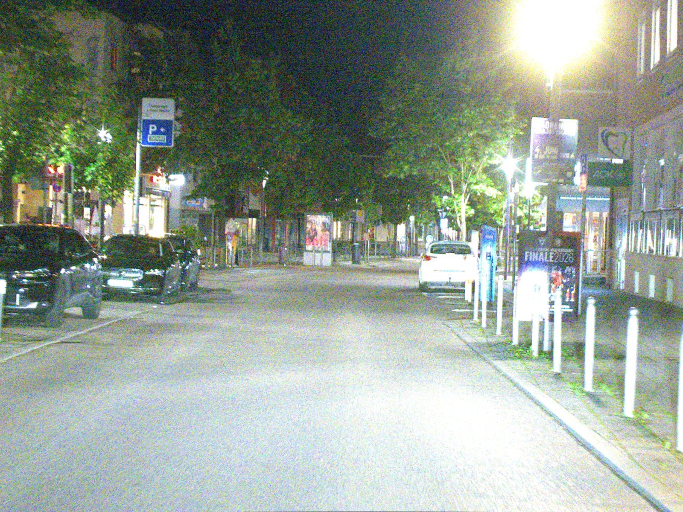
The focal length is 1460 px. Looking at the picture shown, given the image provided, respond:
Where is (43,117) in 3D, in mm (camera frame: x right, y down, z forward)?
(-5817, -2691, 28587)

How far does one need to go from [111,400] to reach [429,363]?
5990 mm

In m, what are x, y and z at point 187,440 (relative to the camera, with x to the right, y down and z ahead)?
(-1.12, 1.34, 10.68)

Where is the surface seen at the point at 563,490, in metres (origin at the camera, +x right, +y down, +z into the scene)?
(1.36, 1.43, 8.98)

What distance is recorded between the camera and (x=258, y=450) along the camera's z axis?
10239 millimetres

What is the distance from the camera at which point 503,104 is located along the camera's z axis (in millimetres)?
57370

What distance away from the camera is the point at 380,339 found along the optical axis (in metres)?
22.1

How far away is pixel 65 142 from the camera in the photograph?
96.1 feet

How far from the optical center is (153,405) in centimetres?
1274

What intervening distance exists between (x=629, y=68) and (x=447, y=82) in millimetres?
14932

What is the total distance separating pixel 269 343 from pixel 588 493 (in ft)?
40.0

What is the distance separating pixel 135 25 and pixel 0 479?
54.0 m

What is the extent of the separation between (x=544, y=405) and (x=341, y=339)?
341 inches

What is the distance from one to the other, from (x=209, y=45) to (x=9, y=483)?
50.5 metres

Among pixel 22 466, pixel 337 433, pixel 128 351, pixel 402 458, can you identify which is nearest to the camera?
pixel 22 466

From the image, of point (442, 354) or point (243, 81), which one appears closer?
point (442, 354)

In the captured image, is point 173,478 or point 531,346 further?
point 531,346

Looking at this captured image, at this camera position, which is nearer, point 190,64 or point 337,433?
point 337,433

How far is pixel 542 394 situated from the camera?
560 inches

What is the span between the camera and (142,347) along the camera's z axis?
63.3 ft

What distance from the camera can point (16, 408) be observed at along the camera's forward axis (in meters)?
12.4

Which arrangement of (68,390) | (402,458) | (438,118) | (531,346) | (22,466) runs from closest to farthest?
(22,466) → (402,458) → (68,390) → (531,346) → (438,118)

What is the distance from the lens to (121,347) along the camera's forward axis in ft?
64.3
